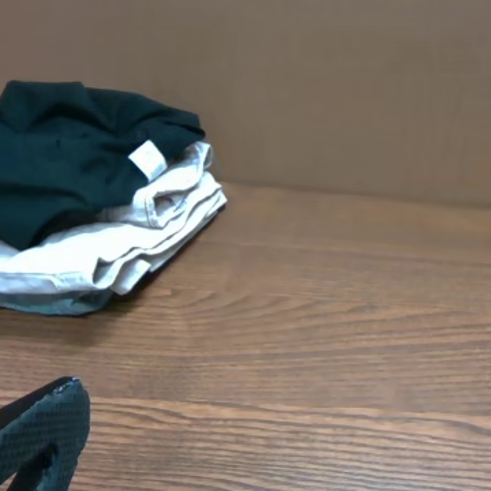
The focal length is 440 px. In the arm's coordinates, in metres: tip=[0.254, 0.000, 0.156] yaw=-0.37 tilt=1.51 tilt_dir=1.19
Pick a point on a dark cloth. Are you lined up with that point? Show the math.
Dark cloth: at (23, 168)
Spot straight below the gripper: below the picture
Error right in the picture ≈ -0.207 m
Error up in the picture ≈ 0.255 m
Picture right, in the arm's axes = (cos(yaw), sin(yaw)) = (cos(-0.37), sin(-0.37)) = (0.932, -0.362)
Picture up, in the arm's axes = (-sin(yaw), cos(yaw)) = (0.362, 0.932)
Move = error right × picture right + error up × picture up = -0.207 × (0.932, -0.362) + 0.255 × (0.362, 0.932) = (-0.101, 0.313) m
New position = tip + move = (0.254, 0.000) + (-0.101, 0.313) = (0.153, 0.313) m
Length of the move = √((-0.101)² + 0.313²) = 0.329 m
Lined up (within 0.02 m)? 0.329 ≥ 0.02, so no
